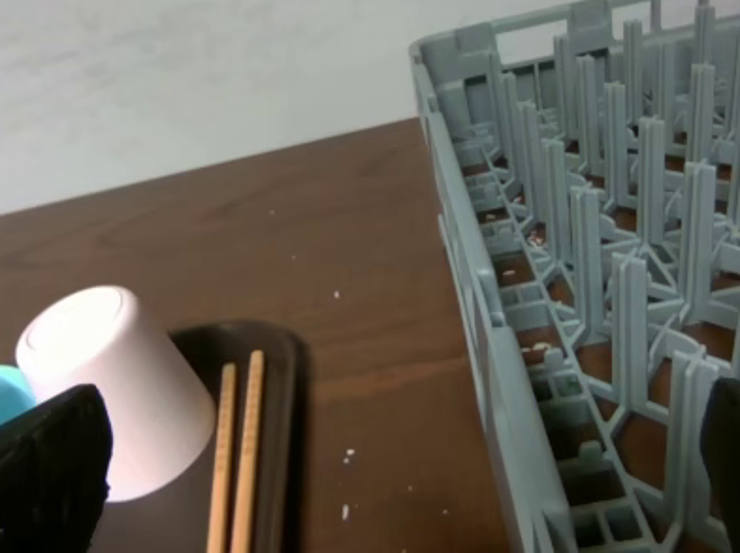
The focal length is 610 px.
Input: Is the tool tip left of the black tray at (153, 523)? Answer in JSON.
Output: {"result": false}
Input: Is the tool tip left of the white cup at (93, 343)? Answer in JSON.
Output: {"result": false}
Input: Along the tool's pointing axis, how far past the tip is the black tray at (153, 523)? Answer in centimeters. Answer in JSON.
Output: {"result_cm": 12.0}
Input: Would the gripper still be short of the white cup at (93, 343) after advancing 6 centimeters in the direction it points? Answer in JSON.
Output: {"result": true}
